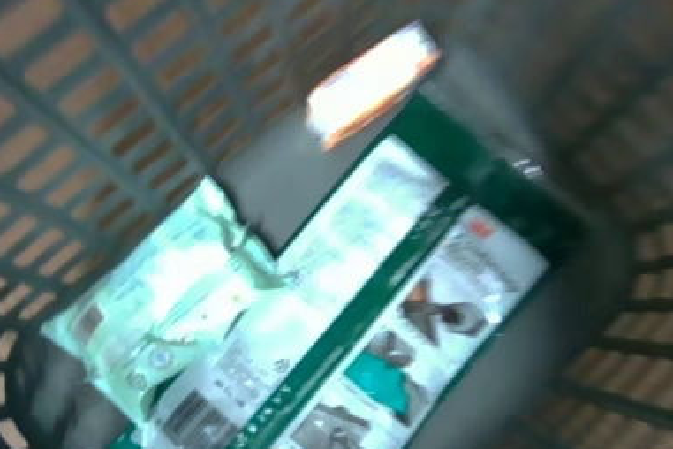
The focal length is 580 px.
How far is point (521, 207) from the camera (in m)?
0.359
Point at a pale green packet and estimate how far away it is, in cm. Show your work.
Pixel: (154, 315)
Endpoints: (89, 377), (241, 227)
Apparent size = sqrt((241 - 89)^2 + (377 - 227)^2) = 214 px
Physical size ≈ 12.2 cm
Depth = focal length * physical size / apparent size = 580 * 12.2 / 214 = 33.1 cm
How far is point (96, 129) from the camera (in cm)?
22.1
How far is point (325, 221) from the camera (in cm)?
34.8
